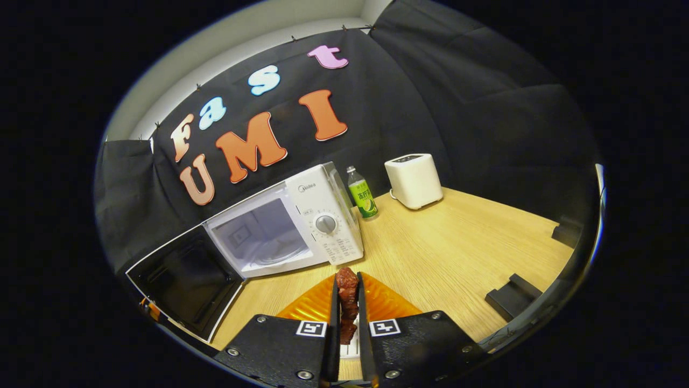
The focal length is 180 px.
How far does the white toaster near (414, 181) lie from the point of view of this shot? A rough figure will do.
445 millimetres.
Checking: how far is the green bottle near (362, 196) from my camera right now? A rough figure will do.
Maybe 548 millimetres.
How much extra depth does the spot at (459, 122) have over the spot at (473, 105)? A rough figure will do.
by 118 millimetres
What's the distance from my viewpoint to the white microwave near (301, 221)? A rough figure will do.
The camera is 342 millimetres from the white microwave near (301, 221).
